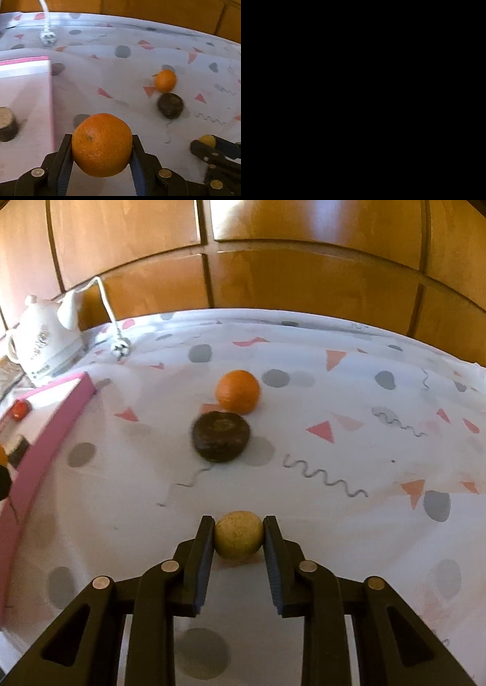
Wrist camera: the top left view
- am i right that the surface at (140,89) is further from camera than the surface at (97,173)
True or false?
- true
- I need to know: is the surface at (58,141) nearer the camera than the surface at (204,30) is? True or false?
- true
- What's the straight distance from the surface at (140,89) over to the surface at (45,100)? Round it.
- 15 centimetres
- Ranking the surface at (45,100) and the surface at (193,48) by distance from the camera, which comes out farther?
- the surface at (193,48)
